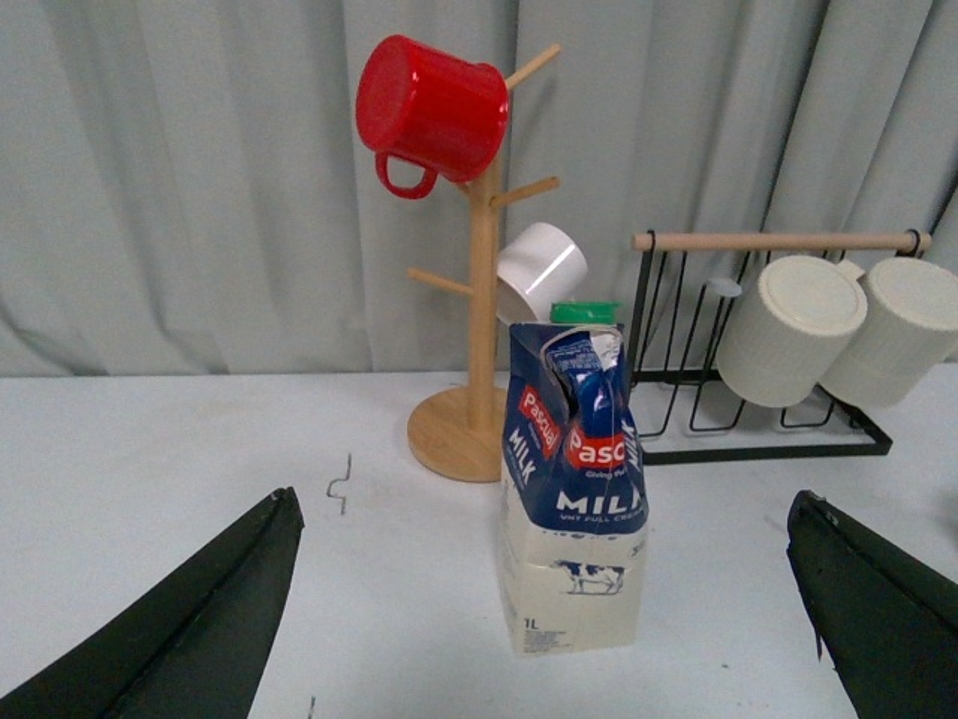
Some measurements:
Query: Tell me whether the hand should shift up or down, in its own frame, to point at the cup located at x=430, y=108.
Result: Up
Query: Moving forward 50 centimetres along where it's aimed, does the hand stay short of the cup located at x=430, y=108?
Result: No
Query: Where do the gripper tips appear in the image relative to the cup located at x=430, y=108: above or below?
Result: Below
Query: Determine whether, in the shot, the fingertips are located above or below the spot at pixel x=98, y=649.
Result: Above
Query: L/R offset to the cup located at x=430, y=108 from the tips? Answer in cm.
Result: 3.6 centimetres left
